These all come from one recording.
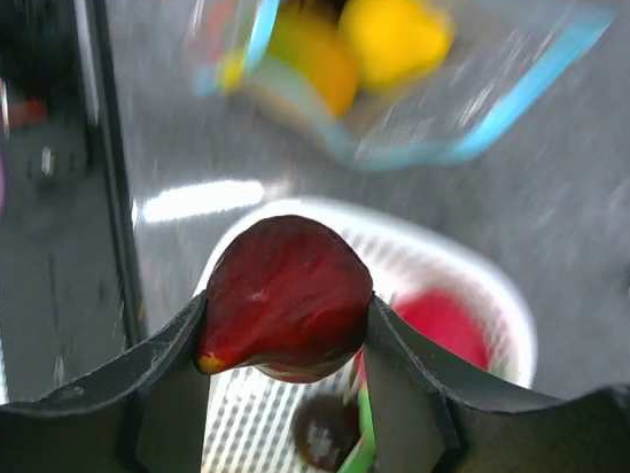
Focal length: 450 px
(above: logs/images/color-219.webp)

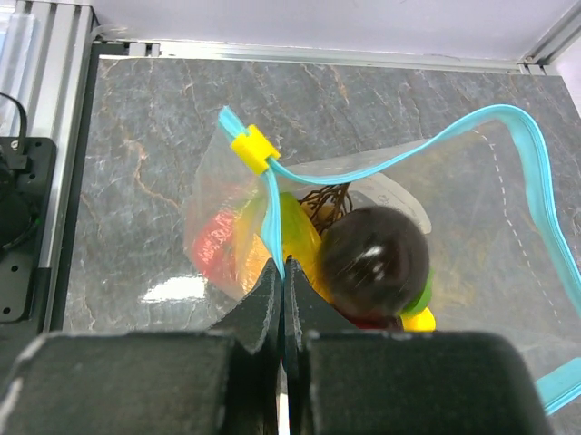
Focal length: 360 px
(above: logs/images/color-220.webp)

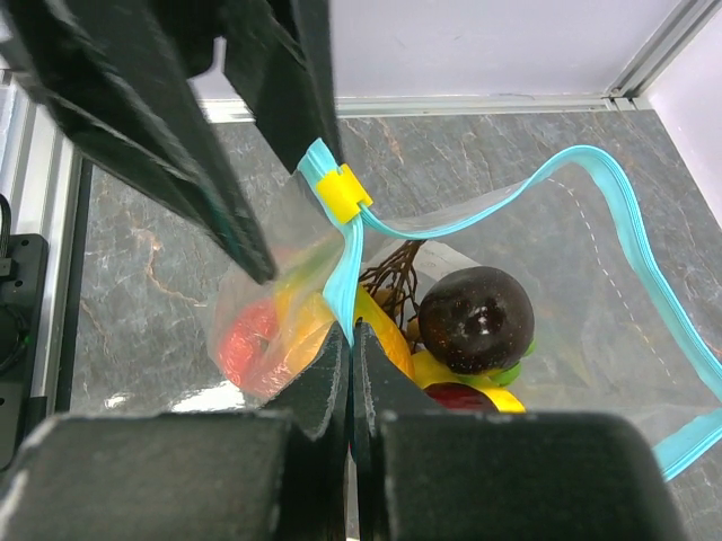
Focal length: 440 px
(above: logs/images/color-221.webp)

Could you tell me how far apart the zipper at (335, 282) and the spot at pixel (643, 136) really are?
About 611 mm
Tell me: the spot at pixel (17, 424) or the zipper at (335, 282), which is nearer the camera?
The zipper at (335, 282)
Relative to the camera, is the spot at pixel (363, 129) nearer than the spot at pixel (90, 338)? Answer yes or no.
No
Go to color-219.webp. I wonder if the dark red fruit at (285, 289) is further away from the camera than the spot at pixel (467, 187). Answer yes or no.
No
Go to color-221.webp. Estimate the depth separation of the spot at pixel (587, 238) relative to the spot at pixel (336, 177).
About 365 mm
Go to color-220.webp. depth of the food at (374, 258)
About 177 mm
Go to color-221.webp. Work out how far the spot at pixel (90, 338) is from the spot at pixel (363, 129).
About 354 mm
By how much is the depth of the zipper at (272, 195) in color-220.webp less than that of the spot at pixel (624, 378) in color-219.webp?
270 mm
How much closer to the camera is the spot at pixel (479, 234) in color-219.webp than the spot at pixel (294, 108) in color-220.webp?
63 mm
